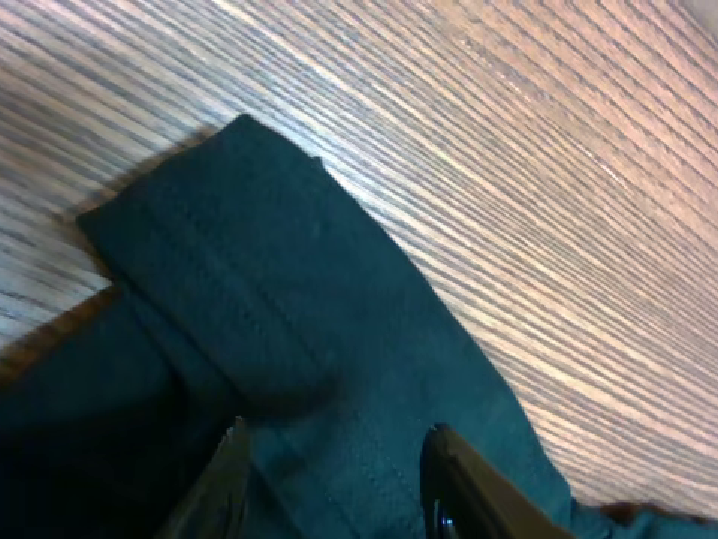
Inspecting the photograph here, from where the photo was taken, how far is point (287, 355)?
0.124 metres

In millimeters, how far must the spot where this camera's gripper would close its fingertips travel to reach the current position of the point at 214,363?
39

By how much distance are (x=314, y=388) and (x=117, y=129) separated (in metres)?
0.079

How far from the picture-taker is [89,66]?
0.104m

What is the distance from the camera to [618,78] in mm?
183

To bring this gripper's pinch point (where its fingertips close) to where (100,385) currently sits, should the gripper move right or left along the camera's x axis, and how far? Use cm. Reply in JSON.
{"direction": "left", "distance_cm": 5.3}

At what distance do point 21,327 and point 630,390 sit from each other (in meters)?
0.205

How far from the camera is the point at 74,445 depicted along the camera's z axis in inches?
4.10

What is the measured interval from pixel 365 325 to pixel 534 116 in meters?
0.092

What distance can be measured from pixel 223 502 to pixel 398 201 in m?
0.093

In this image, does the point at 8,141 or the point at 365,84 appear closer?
the point at 8,141

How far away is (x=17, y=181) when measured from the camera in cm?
9.9

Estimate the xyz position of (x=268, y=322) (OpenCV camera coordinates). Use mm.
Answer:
(-23, 13, 122)

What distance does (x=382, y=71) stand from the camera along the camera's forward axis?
13.7 cm

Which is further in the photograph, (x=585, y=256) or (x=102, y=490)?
(x=585, y=256)

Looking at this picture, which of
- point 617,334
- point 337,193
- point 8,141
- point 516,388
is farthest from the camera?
point 617,334

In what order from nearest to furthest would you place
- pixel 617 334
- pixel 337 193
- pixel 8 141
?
pixel 8 141 < pixel 337 193 < pixel 617 334

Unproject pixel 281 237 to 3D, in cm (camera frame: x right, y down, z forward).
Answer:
(-2.0, -0.8, 12.3)

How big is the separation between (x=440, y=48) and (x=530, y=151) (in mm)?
46

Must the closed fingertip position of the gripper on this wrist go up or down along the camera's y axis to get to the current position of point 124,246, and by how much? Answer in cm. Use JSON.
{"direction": "up", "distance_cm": 3.9}

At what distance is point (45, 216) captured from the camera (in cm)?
10.2

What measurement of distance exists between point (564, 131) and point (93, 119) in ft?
0.482

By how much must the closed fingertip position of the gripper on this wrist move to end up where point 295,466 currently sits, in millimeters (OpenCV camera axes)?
(-12, 18, 32)

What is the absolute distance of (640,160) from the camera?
190mm

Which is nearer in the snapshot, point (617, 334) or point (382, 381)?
point (382, 381)

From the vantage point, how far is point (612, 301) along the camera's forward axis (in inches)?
7.36

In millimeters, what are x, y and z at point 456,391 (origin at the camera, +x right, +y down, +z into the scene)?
(30, 38, 151)
